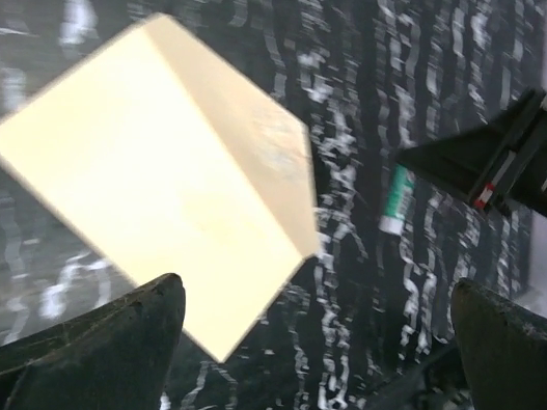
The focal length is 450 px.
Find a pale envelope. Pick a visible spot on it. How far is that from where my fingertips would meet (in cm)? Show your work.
Where the fingertips would meet: pixel (315, 280), depth ~ 14.9 cm
Pale envelope: pixel (152, 146), depth ~ 28.8 cm
Forward = object depth - fingertip depth = 28.8 - 14.9 = 13.9 cm
Right of the fingertips ~ -10.8 cm
Down from the fingertips ~ -6.9 cm
Straight-line distance = sqrt(forward**2 + right**2 + down**2) = sqrt(13.9**2 + (-10.8)**2 + (-6.9)**2) = 18.9 cm
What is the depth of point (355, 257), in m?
0.451
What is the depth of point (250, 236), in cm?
35.3
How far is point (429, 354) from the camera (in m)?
0.585
